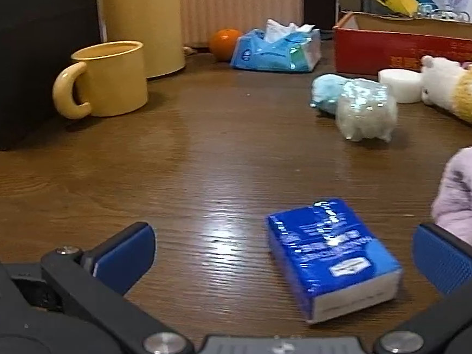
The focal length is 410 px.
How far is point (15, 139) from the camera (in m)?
0.405
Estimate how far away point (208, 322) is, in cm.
19.9
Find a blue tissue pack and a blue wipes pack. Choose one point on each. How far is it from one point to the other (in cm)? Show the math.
Blue tissue pack: at (331, 261), depth ≈ 20.8 cm
Blue wipes pack: at (279, 49), depth ≈ 63.9 cm
Gap in the image plane ≈ 19.7 cm
Depth gap = 63.9 - 20.8 = 43.1 cm
Distance = sqrt(gap in the image plane^2 + depth gap^2) = sqrt(19.7^2 + 43.1^2) = 47.4 cm
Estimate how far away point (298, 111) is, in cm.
48.6
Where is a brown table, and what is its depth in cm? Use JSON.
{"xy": [179, 177], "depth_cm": 34.7}
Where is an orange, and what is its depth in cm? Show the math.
Location: (225, 37)
Edge pixels: (215, 59), (229, 28)
Span in the image = sqrt((229 - 215)^2 + (59 - 28)^2) = 34 px
True span ≈ 6.1 cm
Depth = focal length * true span / span in the image = 410 * 6.1 / 34 = 73.6 cm
